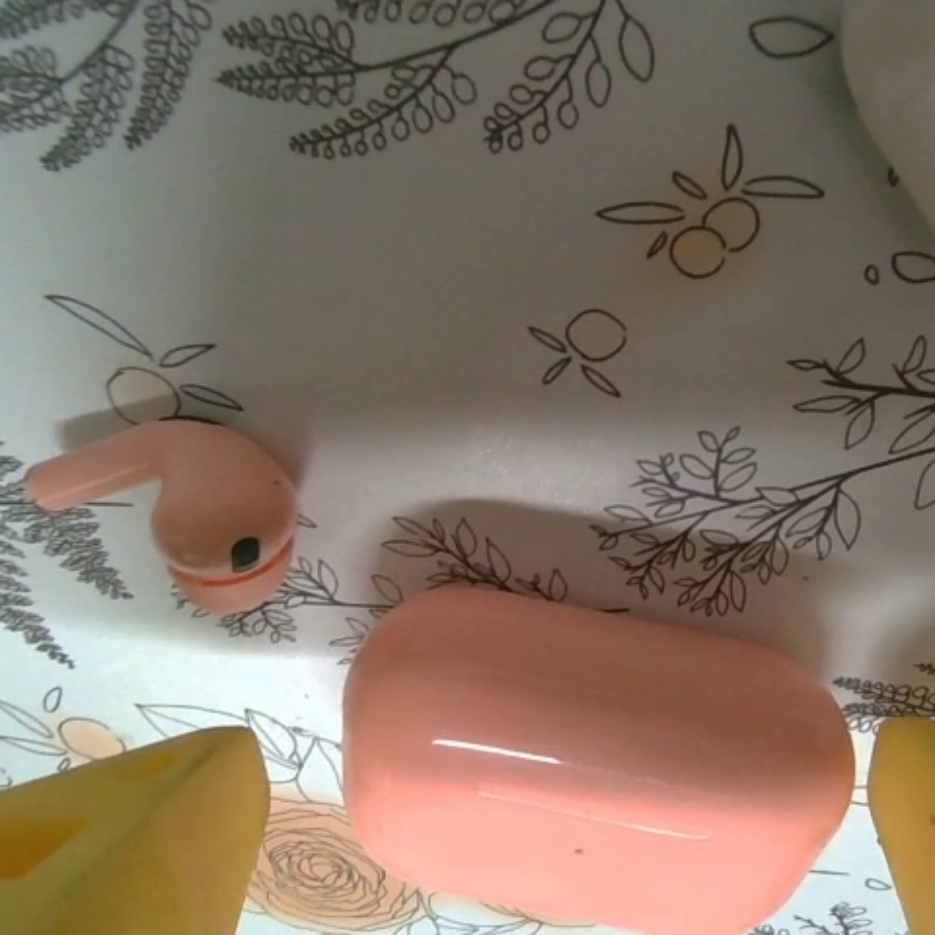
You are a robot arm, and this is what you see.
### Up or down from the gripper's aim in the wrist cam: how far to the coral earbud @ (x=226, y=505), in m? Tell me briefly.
Just 0.035 metres up.

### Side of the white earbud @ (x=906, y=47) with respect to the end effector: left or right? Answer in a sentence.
It's right for the white earbud @ (x=906, y=47).

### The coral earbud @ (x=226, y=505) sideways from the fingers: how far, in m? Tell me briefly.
Roughly 0.035 metres left for the coral earbud @ (x=226, y=505).

